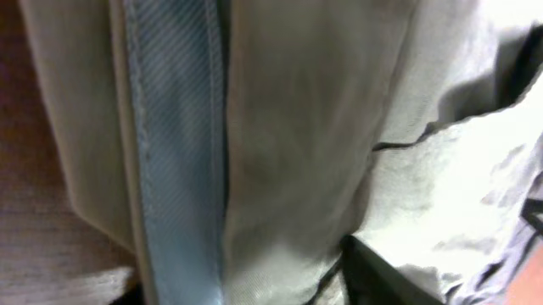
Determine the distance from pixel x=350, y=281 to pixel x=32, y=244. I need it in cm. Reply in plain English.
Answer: Close to 8.5 cm.
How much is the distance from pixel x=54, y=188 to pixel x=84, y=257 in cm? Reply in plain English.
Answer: It's about 2.3 cm.
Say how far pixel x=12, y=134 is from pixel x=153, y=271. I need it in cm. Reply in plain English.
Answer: Just about 4.2 cm.
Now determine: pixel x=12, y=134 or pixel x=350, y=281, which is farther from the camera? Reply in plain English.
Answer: Looks like pixel x=350, y=281.
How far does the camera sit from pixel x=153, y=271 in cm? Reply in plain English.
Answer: I'd estimate 6.8 cm.
